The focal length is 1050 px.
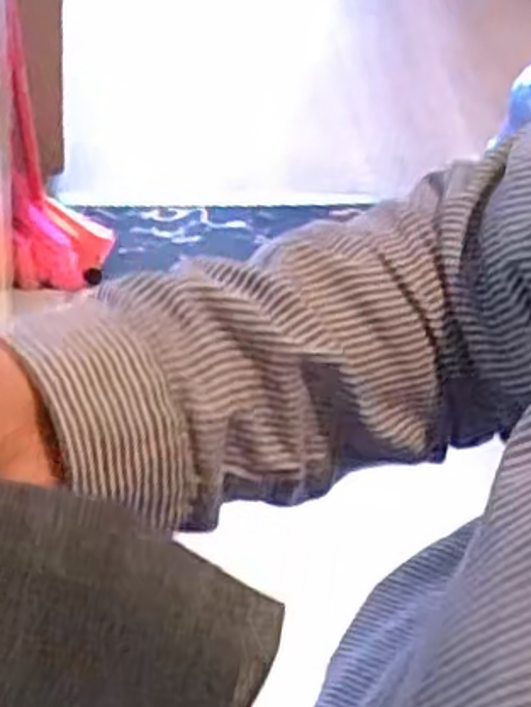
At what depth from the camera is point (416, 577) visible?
430mm

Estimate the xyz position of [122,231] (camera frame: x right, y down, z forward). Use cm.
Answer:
(-21.2, -17.9, 154.2)

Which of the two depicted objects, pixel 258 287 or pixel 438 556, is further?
pixel 438 556

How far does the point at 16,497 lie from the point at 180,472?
61 millimetres

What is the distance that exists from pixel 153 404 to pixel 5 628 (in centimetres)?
7.4

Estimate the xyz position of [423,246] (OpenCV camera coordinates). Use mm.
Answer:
(49, -34, 347)

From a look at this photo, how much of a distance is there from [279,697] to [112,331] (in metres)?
0.691

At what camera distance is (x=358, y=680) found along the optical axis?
38.9 cm

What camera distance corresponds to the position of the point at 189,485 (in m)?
0.285

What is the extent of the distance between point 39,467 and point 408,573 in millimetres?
226

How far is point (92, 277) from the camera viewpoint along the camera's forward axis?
152.3 centimetres

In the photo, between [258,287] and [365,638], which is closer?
[258,287]

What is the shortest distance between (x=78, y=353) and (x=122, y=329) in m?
0.019

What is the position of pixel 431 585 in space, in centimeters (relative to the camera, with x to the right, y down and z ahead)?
(6.5, 9.2, 42.0)

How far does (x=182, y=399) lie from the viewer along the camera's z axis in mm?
278

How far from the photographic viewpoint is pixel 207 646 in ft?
0.708

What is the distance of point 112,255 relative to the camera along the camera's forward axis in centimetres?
154.4

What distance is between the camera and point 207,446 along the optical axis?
11.18 inches

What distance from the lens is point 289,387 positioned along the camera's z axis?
0.999 feet

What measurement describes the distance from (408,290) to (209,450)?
3.53 inches
